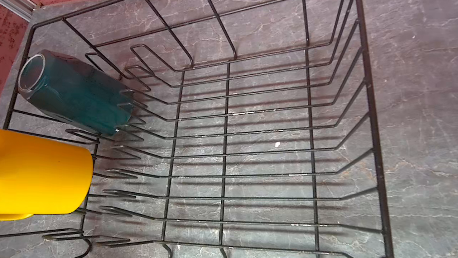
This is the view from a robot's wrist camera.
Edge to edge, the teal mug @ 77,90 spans 76 mm.
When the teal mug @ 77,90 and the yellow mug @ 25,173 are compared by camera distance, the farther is the teal mug.
